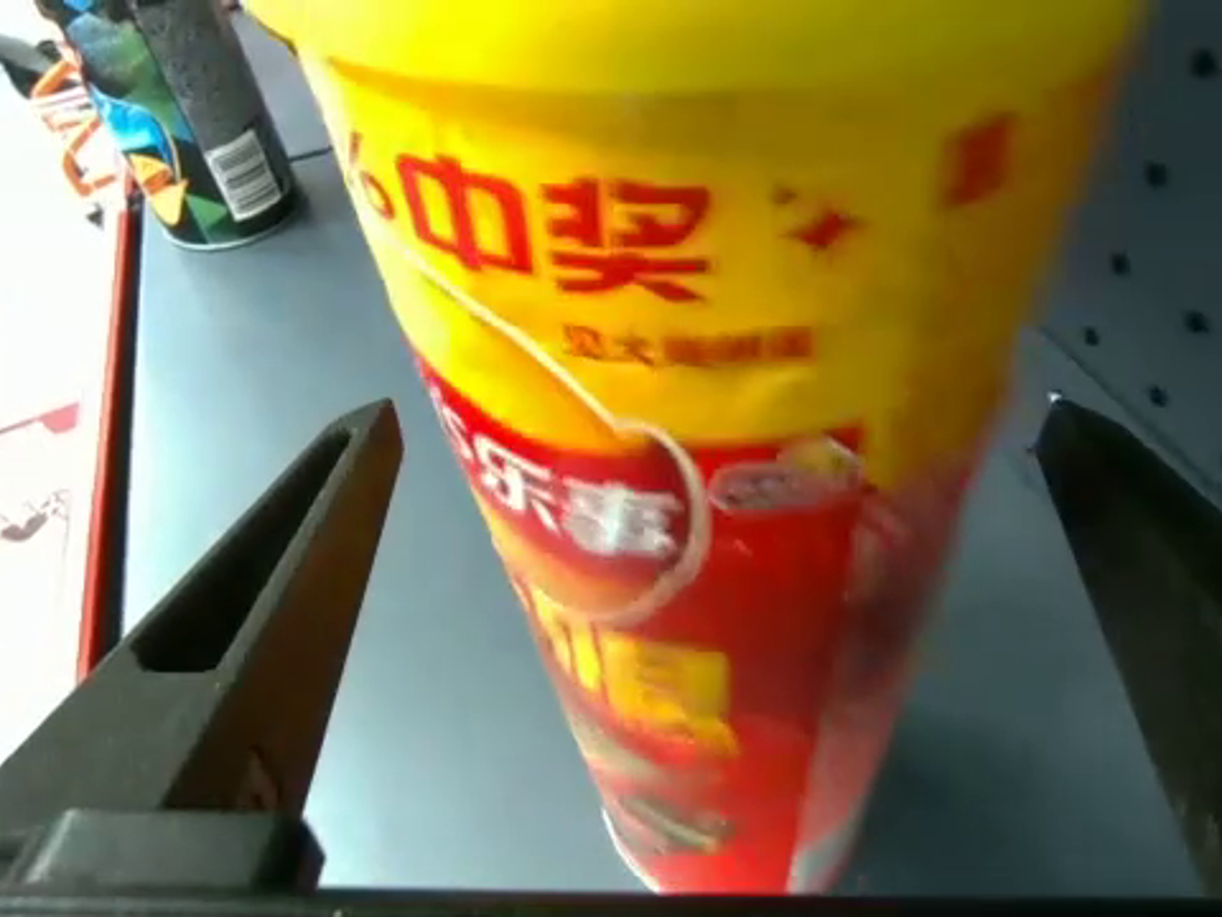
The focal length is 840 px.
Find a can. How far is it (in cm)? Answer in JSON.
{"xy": [171, 80], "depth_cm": 33.4}
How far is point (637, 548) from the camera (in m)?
0.08
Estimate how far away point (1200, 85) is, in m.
0.17
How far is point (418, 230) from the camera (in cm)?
5.9
